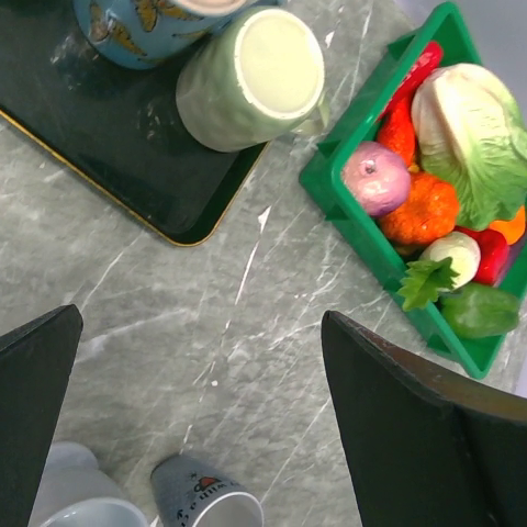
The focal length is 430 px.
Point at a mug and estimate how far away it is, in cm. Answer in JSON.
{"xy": [250, 88], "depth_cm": 27.7}
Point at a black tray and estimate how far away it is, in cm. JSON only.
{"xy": [105, 118], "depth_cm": 32.3}
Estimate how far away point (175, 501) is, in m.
0.320
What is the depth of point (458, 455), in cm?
6.5
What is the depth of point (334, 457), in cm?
49.8
